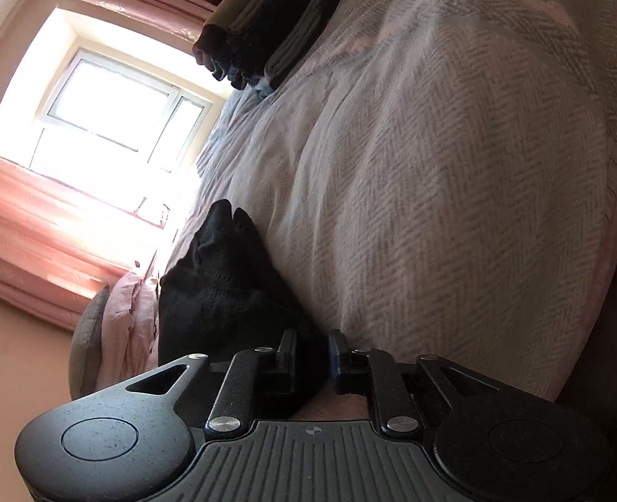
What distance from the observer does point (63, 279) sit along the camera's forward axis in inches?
58.36

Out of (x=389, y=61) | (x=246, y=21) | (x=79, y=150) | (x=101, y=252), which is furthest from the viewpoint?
(x=79, y=150)

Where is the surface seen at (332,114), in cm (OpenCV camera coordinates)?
(2.3, -13.2, 27.4)

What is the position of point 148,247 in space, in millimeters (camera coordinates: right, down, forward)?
(-982, -29, 1685)

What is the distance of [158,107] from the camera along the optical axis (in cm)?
210.5

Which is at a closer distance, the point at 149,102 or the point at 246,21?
the point at 246,21

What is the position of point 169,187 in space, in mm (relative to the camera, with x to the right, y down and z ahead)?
(-1137, -525, 2269)

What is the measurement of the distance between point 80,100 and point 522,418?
2923mm

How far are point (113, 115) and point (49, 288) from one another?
1457 millimetres

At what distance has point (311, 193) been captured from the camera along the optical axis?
0.818ft

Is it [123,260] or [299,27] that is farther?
[123,260]

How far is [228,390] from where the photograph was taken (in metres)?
0.069

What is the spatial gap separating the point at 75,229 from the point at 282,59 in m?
1.680

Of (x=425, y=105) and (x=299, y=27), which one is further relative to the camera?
(x=299, y=27)

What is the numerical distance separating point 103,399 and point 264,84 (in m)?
0.625

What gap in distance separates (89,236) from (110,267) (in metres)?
0.245

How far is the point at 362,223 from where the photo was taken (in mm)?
178

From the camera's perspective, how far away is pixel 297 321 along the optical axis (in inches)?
6.80

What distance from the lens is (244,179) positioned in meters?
0.423

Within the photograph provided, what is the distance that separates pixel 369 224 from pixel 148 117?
2.600 metres

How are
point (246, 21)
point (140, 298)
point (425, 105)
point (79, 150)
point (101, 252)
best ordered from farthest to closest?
point (79, 150) > point (101, 252) > point (140, 298) > point (246, 21) > point (425, 105)

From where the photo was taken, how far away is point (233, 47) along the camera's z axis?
0.496 m

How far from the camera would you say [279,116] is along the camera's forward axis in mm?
396
